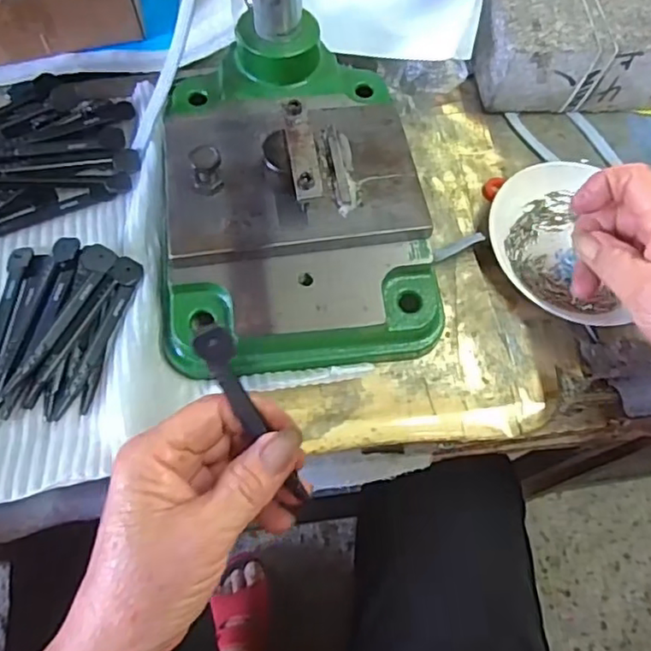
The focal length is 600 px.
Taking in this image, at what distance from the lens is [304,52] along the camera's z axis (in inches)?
15.75

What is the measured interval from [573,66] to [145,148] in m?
0.305

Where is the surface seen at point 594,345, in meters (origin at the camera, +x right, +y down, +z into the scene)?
(0.163, 0.010, 0.369)

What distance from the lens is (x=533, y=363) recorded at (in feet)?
1.200

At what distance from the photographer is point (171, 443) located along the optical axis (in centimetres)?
25.7

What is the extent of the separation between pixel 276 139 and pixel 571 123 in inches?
9.84

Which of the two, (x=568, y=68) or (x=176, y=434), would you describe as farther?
(x=568, y=68)

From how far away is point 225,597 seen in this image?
762 mm

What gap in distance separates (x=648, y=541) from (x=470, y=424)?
65.7 centimetres

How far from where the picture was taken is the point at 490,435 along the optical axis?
1.132ft

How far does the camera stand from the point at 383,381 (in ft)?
1.174

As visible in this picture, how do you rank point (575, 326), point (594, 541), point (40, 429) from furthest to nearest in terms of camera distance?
point (594, 541)
point (575, 326)
point (40, 429)

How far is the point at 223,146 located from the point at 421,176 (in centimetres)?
14.7

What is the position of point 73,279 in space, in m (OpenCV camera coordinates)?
(-0.147, -0.029, 0.353)

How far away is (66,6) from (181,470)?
0.327 metres

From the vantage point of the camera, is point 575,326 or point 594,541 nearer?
point 575,326

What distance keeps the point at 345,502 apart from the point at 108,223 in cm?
29.0

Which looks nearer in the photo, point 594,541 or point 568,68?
point 568,68

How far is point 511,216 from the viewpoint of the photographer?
400mm

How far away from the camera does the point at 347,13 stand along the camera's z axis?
16.78 inches

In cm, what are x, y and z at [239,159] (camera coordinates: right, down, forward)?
(-5.1, -10.0, 34.9)

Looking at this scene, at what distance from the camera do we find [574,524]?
0.852 m

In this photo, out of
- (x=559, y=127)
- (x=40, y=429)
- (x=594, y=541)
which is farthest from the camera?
(x=594, y=541)
